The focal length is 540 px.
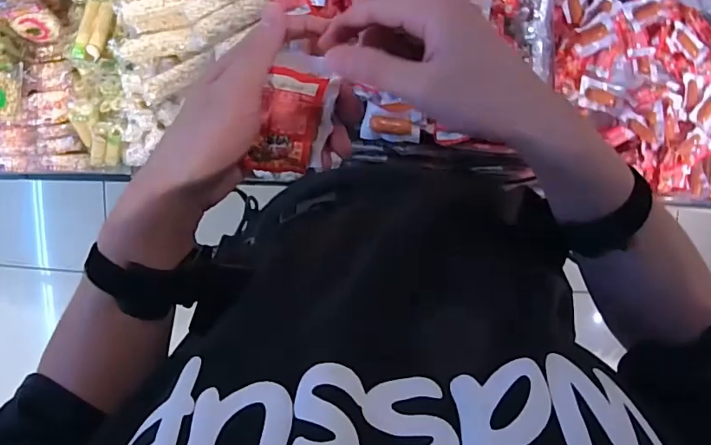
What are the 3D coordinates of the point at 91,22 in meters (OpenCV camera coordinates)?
(-0.350, -0.278, 0.627)

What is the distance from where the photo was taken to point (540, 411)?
21.8 centimetres

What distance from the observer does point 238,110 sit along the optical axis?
28.4cm

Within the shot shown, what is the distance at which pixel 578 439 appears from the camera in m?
0.205

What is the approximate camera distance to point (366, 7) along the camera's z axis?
30.3 cm

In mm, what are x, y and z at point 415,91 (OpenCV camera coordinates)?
(34, -71, 286)

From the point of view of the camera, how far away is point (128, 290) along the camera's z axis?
0.309 meters

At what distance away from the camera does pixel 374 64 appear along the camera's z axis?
11.25 inches

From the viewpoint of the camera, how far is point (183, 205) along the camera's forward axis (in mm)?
306

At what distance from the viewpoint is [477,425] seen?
0.704 ft

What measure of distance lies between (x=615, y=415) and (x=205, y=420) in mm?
194

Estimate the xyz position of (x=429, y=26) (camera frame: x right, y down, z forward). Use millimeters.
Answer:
(45, -109, 284)

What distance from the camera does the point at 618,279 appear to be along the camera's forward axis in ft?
1.043
